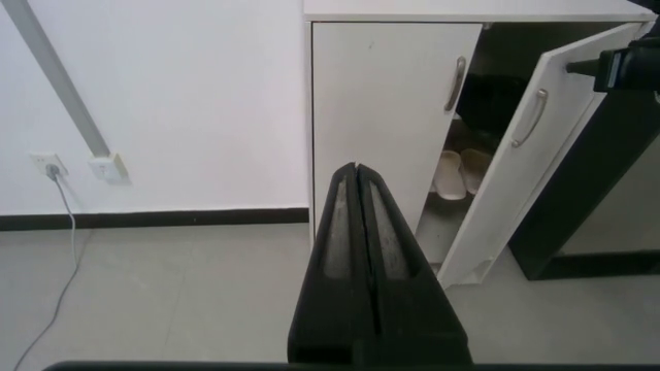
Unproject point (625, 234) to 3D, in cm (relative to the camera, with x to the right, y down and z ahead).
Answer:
(83.4, 13.0, 94.4)

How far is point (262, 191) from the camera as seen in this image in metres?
1.11

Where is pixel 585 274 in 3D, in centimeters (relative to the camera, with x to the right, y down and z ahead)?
(83.9, 28.3, 109.8)

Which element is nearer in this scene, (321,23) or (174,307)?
(321,23)

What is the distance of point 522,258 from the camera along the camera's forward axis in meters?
1.10

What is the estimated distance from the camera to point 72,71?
2.640ft

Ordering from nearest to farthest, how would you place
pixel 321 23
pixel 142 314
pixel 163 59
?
pixel 321 23 < pixel 163 59 < pixel 142 314

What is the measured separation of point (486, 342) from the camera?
0.96m

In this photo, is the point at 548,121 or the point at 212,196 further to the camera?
the point at 212,196

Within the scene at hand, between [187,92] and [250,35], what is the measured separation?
22.6cm

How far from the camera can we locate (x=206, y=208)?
1152 millimetres

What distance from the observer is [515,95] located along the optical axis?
27.91 inches

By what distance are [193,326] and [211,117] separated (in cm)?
59.4

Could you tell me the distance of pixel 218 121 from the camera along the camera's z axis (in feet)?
3.01

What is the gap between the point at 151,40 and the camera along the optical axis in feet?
2.51

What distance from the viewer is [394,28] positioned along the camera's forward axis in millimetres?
482

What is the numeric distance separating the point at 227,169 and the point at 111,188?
382mm

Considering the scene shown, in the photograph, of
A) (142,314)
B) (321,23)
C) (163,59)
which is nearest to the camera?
(321,23)

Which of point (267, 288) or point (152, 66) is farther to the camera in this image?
point (267, 288)

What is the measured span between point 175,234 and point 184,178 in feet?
0.77

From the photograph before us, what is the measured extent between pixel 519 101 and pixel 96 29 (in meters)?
0.93

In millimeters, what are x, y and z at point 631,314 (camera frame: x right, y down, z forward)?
(925, 388, 1027)

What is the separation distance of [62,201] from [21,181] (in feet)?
0.39
